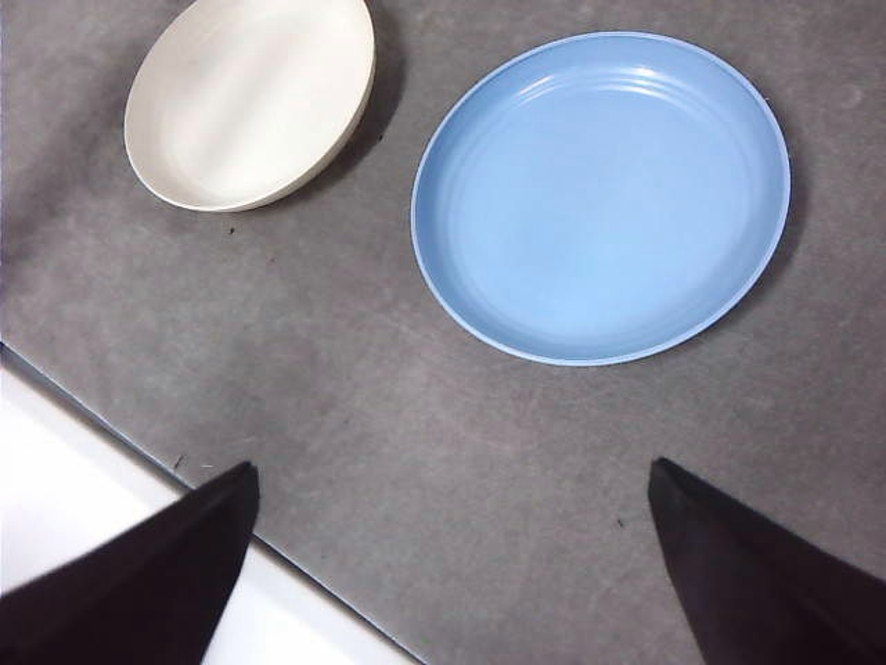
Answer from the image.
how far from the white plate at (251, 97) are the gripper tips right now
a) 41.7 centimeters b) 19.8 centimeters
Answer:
a
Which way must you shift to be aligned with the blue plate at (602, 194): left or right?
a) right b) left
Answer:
a
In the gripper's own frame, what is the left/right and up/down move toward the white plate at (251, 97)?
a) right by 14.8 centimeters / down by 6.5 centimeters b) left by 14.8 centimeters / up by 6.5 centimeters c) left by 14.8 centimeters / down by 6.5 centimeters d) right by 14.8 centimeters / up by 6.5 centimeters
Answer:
b
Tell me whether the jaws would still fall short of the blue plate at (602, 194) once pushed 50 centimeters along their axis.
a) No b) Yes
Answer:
a
